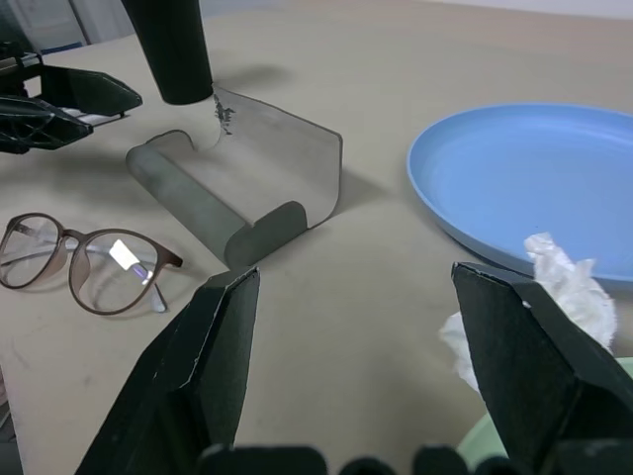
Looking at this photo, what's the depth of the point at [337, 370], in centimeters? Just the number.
17.0
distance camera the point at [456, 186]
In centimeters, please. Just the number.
25.4
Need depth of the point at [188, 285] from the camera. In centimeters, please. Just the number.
21.7
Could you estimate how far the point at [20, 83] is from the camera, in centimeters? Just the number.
25.2
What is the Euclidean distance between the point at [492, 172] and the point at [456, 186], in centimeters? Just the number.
3.2
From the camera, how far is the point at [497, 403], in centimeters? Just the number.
7.8
